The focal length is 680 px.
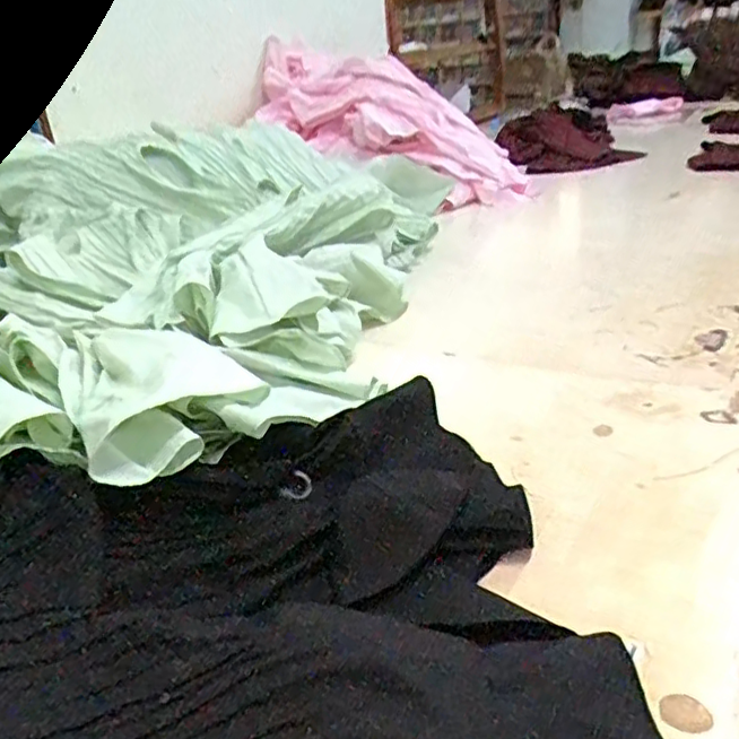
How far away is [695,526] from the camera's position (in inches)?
20.67

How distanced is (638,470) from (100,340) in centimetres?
50.6

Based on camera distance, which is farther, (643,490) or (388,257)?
(388,257)

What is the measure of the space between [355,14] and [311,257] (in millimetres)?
809

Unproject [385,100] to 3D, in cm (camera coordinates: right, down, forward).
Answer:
(3.6, -58.6, 148.6)

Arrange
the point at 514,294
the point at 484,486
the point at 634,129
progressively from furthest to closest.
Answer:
the point at 634,129, the point at 514,294, the point at 484,486

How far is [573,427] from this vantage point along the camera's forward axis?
64.4 centimetres

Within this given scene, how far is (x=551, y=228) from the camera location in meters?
1.462

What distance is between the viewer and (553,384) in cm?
71.2

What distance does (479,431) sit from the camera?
653mm

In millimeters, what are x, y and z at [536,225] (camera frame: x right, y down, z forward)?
(360, -311, 1475)

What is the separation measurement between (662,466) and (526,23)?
2480 mm

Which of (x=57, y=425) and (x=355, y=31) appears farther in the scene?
(x=355, y=31)

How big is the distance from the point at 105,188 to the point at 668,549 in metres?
0.903

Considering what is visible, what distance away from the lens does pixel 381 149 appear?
4.702 ft

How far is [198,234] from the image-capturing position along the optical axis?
1030 millimetres

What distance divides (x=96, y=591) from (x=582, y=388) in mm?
482

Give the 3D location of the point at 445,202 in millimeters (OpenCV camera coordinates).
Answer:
(161, -353, 1447)

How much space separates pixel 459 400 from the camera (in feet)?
2.255

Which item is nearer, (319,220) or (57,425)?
(57,425)

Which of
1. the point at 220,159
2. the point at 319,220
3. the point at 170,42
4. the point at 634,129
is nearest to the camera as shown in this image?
the point at 319,220

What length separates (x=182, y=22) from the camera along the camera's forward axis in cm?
155.9

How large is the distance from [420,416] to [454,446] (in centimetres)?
4.4
